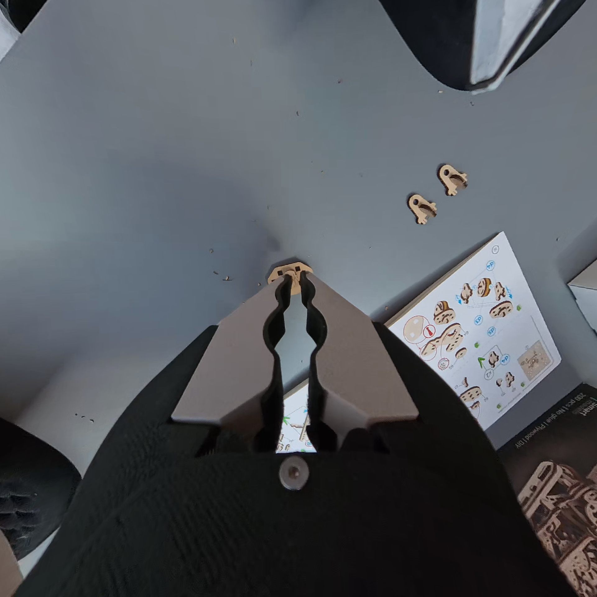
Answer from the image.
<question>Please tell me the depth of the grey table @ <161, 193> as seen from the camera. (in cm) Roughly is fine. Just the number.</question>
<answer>16</answer>
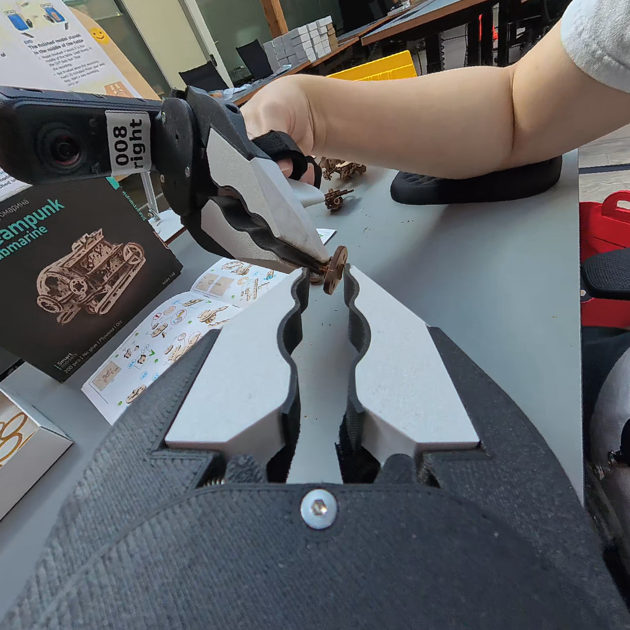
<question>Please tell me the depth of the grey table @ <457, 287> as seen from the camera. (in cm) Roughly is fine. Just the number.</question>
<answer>25</answer>
